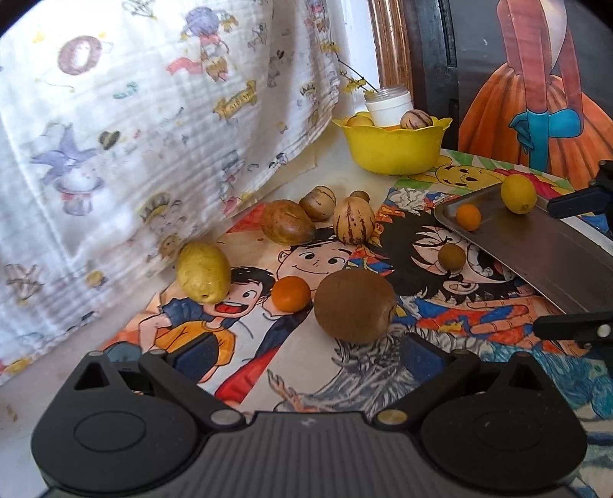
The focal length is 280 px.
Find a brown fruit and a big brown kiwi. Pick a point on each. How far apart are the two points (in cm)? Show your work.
Brown fruit: pixel (287, 222), depth: about 30.9 cm
Big brown kiwi: pixel (354, 305), depth: about 19.3 cm
Difference across the image: about 9.2 cm
Depth difference = 30.9 - 19.3 = 11.6 cm
Straight-line distance = sqrt(difference across the image^2 + depth difference^2) = sqrt(9.2^2 + 11.6^2) = 14.8 cm
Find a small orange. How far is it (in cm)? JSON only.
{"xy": [468, 217], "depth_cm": 30.0}
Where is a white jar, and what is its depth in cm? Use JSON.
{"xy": [388, 105], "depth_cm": 40.3}
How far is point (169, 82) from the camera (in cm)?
18.0
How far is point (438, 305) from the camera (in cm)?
22.9
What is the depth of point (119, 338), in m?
0.227
